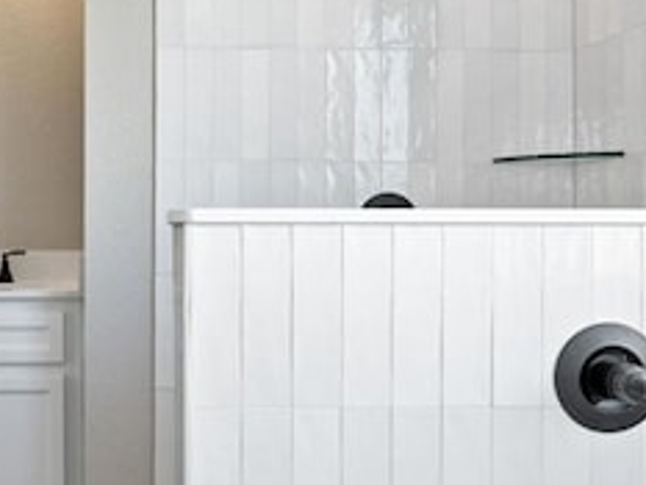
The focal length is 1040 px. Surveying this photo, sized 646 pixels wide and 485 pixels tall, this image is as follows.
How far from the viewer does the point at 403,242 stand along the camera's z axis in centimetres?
148

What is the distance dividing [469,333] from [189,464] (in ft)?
1.40

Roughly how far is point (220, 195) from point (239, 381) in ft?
4.48

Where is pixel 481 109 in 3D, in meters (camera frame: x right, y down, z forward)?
(0.41, -0.35, 2.92)

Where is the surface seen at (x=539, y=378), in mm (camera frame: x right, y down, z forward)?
(289, 188, 1512)

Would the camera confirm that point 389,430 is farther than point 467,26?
No

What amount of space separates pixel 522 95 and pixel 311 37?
0.59 meters

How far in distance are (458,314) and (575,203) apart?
1517 millimetres

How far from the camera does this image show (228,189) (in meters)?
2.75

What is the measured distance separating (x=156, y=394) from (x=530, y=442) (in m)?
1.41

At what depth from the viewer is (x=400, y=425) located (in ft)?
4.83

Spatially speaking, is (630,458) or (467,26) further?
(467,26)

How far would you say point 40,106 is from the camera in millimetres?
3313

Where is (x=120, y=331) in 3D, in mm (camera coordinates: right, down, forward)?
(-540, 238, 2720)

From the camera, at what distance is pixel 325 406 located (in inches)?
57.0

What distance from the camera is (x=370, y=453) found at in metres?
1.46

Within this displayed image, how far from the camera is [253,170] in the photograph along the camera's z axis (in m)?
2.77

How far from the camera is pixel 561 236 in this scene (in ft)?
5.00

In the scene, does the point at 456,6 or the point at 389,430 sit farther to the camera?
the point at 456,6

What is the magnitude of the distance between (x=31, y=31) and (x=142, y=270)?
42.2 inches

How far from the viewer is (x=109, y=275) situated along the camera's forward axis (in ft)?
8.89
